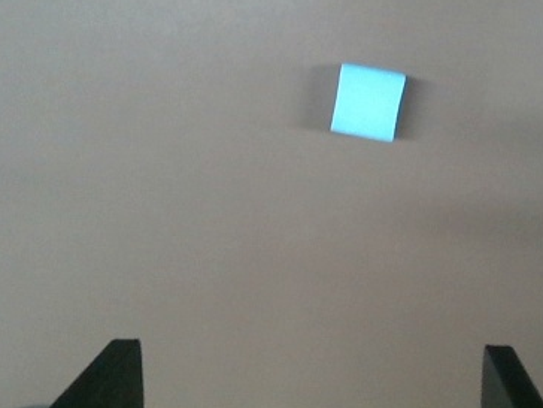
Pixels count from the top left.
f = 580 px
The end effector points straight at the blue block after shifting 0.028 m right and 0.091 m up.
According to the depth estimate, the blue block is 0.523 m from the camera.
